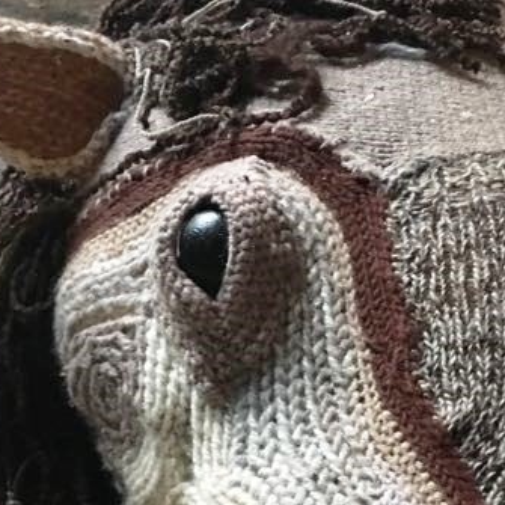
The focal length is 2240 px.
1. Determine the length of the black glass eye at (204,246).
4.1 cm.
